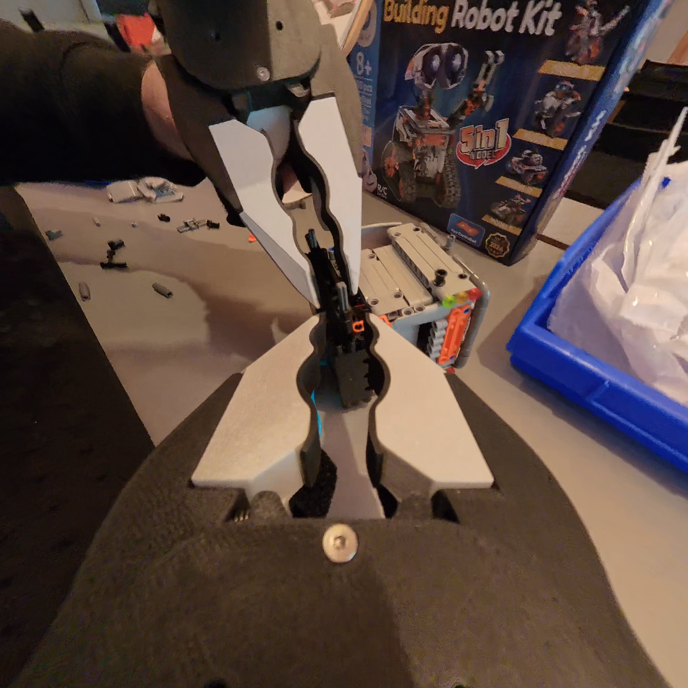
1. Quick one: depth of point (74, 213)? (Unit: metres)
Roughly 0.41 m.
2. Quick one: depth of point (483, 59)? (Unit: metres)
Roughly 0.28 m.
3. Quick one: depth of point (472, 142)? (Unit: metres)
Roughly 0.32 m.
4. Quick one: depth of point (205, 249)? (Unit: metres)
Roughly 0.36 m.
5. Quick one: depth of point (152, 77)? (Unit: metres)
Roughly 0.19 m.
